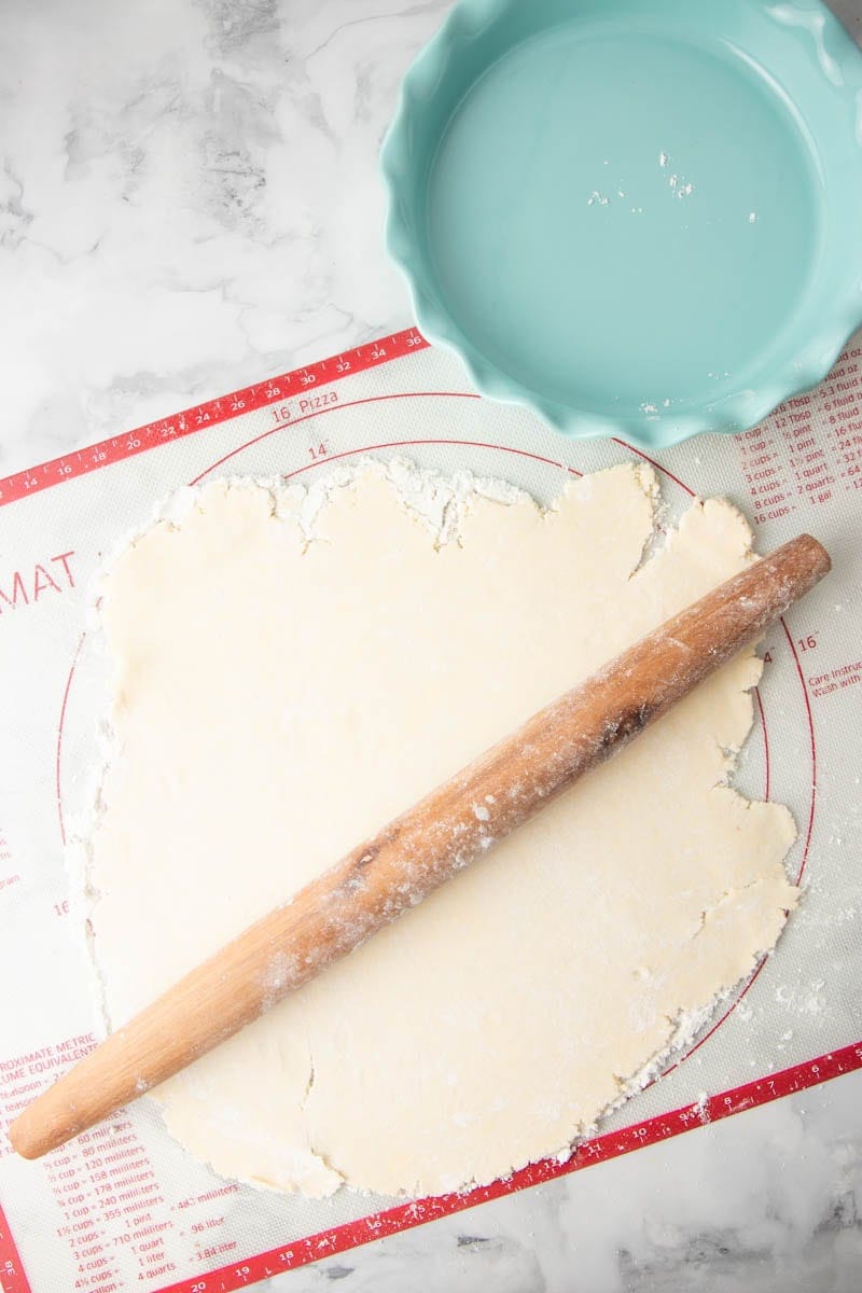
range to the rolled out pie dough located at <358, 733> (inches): 27.3
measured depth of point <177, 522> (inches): 28.1
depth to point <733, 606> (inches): 25.9
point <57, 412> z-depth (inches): 28.7
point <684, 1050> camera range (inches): 27.8
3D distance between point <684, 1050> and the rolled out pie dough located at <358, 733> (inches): 9.8
